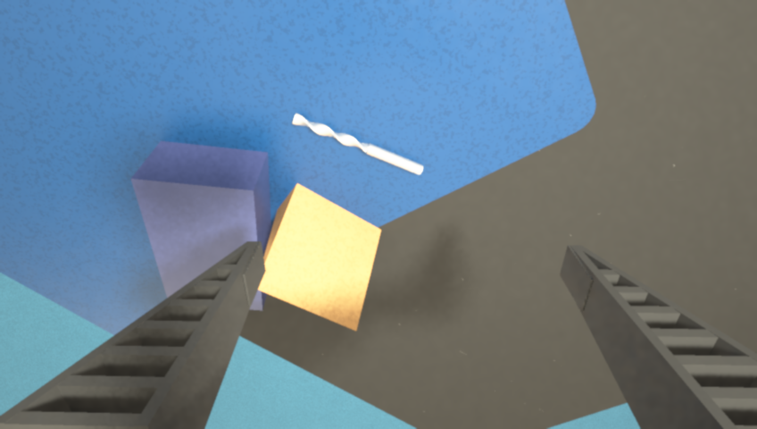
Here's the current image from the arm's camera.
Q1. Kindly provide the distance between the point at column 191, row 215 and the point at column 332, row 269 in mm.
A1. 83

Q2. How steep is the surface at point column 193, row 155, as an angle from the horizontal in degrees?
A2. 90

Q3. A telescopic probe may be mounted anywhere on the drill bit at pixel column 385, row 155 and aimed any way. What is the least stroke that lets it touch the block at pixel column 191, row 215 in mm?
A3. 27

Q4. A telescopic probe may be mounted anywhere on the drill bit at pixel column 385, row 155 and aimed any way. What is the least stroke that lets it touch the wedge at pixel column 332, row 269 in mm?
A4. 40

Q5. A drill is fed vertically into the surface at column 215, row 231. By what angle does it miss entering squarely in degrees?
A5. 0

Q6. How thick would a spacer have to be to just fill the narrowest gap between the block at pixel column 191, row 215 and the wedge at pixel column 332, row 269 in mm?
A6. 4

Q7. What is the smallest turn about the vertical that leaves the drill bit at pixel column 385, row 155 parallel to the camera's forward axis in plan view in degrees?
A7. 64

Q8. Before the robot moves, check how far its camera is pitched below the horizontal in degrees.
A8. 50

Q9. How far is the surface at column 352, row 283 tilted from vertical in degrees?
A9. 21

